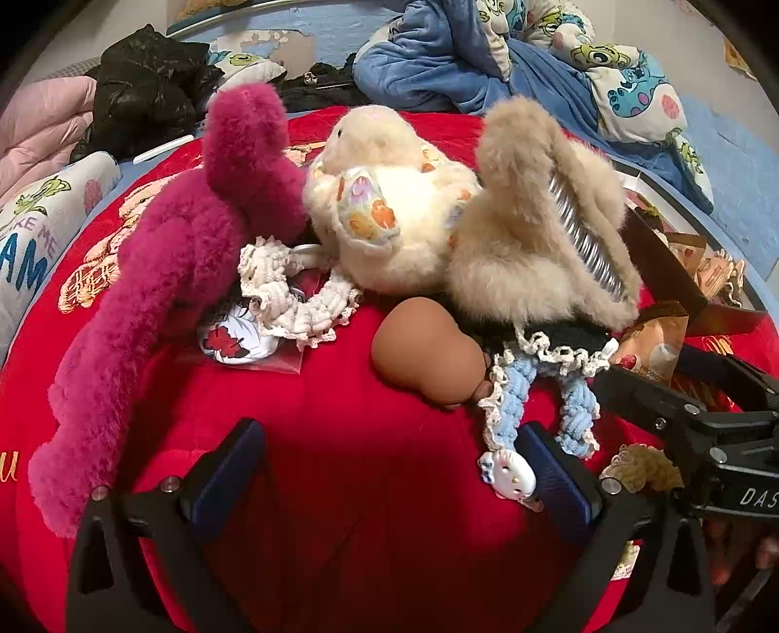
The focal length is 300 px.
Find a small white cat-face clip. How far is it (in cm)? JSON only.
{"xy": [509, 474], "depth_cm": 8.3}
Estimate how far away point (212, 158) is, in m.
0.079
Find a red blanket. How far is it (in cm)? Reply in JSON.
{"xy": [341, 399], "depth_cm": 11.1}
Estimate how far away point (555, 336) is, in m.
0.099
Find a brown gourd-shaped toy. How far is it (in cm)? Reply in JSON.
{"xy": [428, 357], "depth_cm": 10.1}
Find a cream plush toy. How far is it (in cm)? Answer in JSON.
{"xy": [384, 205], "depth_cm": 9.9}
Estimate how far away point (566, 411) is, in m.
0.100
